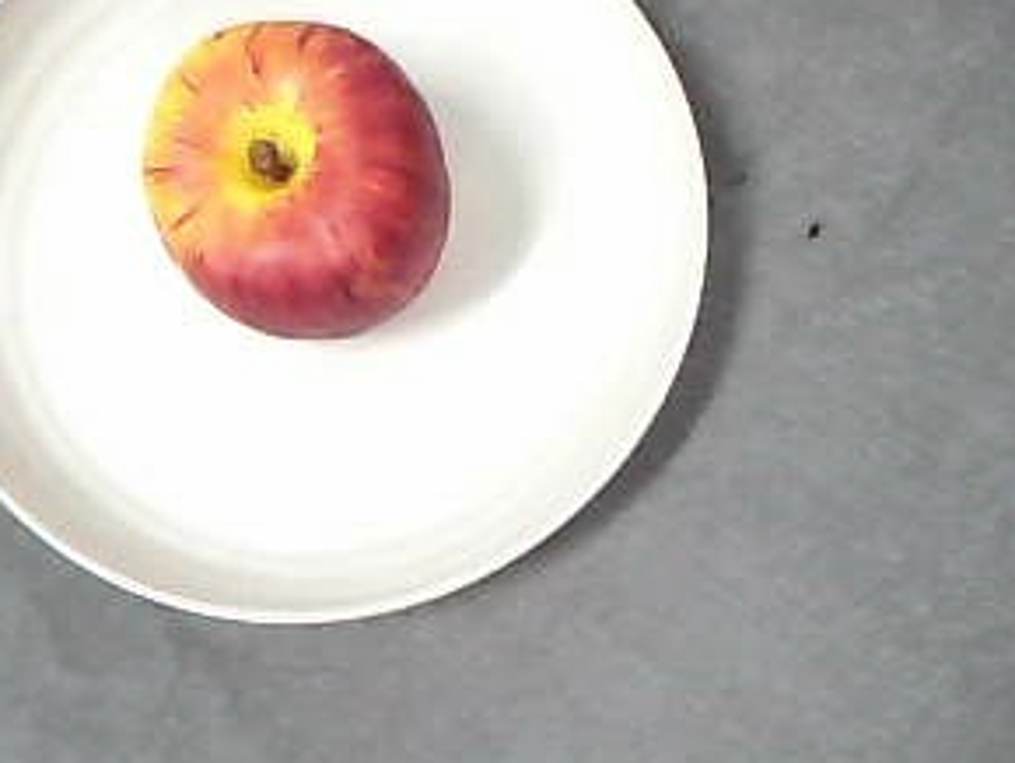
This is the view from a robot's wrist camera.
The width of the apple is 7 cm.
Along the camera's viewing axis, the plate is 40 cm out.
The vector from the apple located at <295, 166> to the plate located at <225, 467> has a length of 8 cm.
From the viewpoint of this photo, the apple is 36 cm away.
